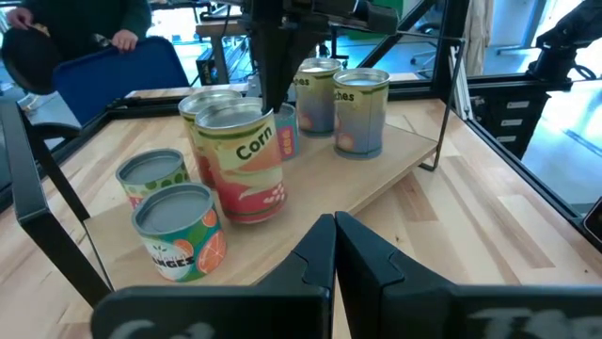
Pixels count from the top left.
### To set a sponge in the same half of the image as the orange-label can at (179, 231), should the robot put it in the left or right half?
left

### From the camera's view, does putting your hand on the right side of the green-topped can at (150, 174) and pushing move the green-topped can at (150, 174) toward the corn can at (246, 165)?
no

### Poking the orange-label can at (179, 231) so it moves away from the image's vertical centre line: right or left side?
right

### Once the picture is rotated 180 degrees, which would have the smaller top-origin y pixel value, the orange-label can at (179, 231) or the green-topped can at (150, 174)?
the orange-label can

### Which way, right or left, should the view swing so the shot moves off the green-topped can at (150, 174) and onto the corn can at (246, 165)?
right

